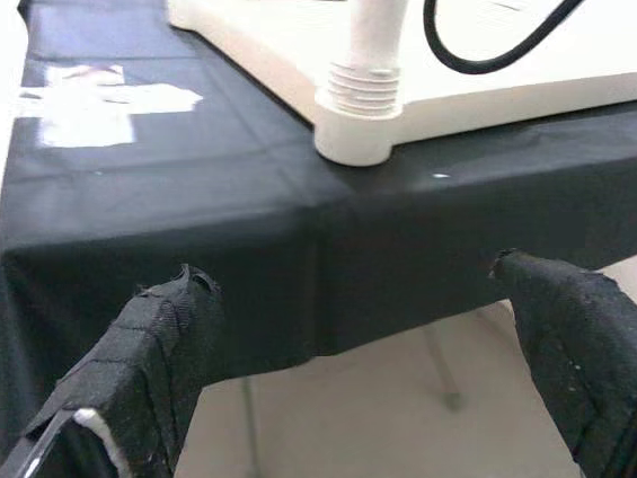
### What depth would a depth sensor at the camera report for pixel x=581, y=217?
about 35.8 centimeters

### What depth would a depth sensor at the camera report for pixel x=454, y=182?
about 29.5 centimeters

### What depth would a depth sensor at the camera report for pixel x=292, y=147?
about 30.4 centimeters

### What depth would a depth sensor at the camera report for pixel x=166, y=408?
about 7.7 centimeters

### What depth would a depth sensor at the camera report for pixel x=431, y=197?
about 28.3 centimeters

